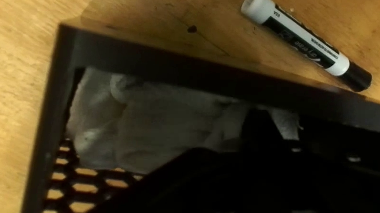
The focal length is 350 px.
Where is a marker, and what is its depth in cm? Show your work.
Position in the image: (306, 43)
Edges: (300, 52), (314, 33)
Size in pixels = √((314 - 300)² + (52 - 33)²) = 24 px
True size ≈ 1.6 cm
Distance = focal length · true size / size in pixels = 350 · 1.6 / 24 = 23.3 cm
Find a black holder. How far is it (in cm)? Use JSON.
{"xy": [194, 74], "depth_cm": 10.7}
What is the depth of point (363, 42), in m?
0.28
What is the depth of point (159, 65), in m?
0.10
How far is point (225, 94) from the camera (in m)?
0.11
